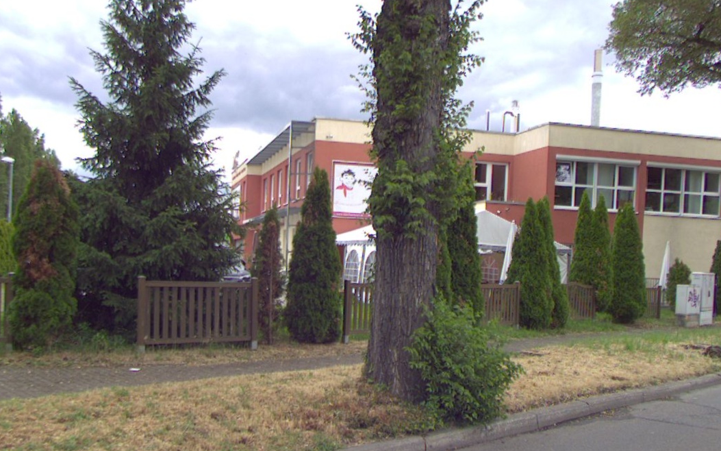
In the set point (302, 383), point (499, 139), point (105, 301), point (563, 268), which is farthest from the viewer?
point (499, 139)

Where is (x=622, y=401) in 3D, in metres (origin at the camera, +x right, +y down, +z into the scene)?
(3.22, 2.12, 8.69)

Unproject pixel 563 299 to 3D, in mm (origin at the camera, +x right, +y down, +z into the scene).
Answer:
(4840, 1740, 16948)

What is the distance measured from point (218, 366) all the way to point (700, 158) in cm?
2621

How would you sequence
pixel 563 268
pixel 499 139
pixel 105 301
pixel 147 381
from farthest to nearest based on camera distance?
pixel 499 139 > pixel 563 268 > pixel 105 301 > pixel 147 381

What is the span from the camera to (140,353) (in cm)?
933

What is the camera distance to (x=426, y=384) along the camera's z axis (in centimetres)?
655

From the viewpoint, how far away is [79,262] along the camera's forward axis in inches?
415

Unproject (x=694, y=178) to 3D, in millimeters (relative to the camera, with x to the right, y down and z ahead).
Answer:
(13701, -1787, 30045)

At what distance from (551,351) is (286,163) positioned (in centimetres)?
2300

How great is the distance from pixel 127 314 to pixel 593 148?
22.4m

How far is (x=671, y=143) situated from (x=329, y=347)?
22582mm

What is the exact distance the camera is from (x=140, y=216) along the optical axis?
1046 cm

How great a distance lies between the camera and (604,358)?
1093 centimetres

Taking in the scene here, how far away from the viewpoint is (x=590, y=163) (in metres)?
28.6

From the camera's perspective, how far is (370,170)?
22.5 feet

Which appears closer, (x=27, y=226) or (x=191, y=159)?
(x=27, y=226)

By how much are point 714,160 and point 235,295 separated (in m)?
25.5

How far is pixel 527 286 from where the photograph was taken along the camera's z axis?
16.4m

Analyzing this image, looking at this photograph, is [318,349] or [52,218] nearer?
[52,218]

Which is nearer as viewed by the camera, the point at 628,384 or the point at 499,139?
the point at 628,384

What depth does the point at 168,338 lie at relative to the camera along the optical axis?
384 inches

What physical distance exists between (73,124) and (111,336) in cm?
362
